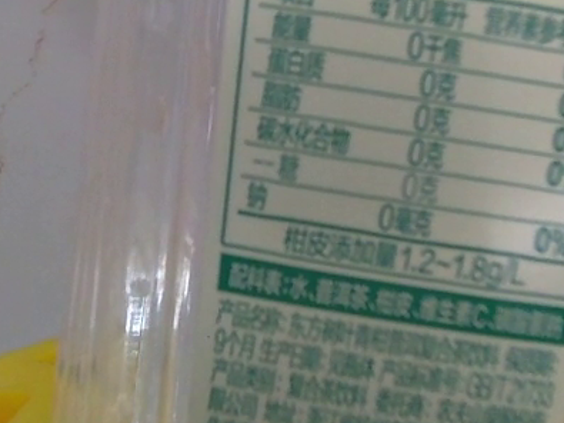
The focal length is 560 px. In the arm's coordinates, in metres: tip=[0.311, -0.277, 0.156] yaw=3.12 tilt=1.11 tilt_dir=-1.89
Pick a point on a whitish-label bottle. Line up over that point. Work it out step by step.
Whitish-label bottle: pixel (399, 156)
Where the gripper would land: (294, 349)
Gap right in the image ≈ -0.021 m (measured parallel to the ground, though from here the point appears right of the landing spot)
Gap up in the image ≈ 0.003 m
Image right, in the arm's axes = (cos(yaw), sin(yaw)) = (cos(3.12), sin(3.12)) = (-1.000, 0.022)
Image up, in the arm's axes = (-sin(yaw), cos(yaw)) = (-0.022, -1.000)
Move = gap right * image right + gap up * image up = -0.021 * (-1.000, 0.022) + 0.003 * (-0.022, -1.000) = (0.021, -0.003) m
Target = tip + move = (0.311, -0.277) + (0.021, -0.003) = (0.332, -0.280) m
Length of the move = sqrt(0.021^2 + (-0.003)^2) = 0.021 m
Lined up before moving (within 0.02 m)? 0.021 >= 0.02, so no
